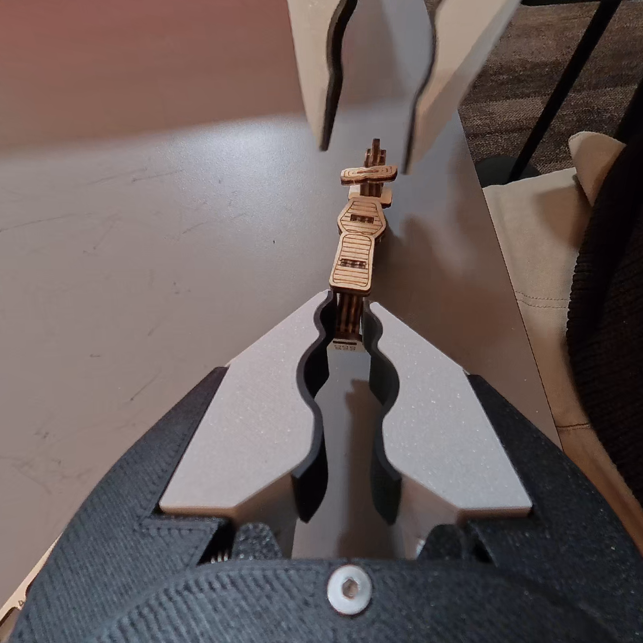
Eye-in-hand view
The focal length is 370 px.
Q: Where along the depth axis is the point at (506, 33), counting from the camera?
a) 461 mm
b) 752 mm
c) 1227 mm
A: c)
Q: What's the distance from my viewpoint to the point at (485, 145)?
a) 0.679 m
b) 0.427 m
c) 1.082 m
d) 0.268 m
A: c)
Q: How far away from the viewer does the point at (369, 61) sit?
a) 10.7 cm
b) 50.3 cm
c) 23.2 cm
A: c)
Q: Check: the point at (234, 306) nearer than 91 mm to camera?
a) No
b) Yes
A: a)
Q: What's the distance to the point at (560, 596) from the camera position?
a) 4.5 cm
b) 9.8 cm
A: a)
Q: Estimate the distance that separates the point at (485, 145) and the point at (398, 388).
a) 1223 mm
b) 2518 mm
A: a)
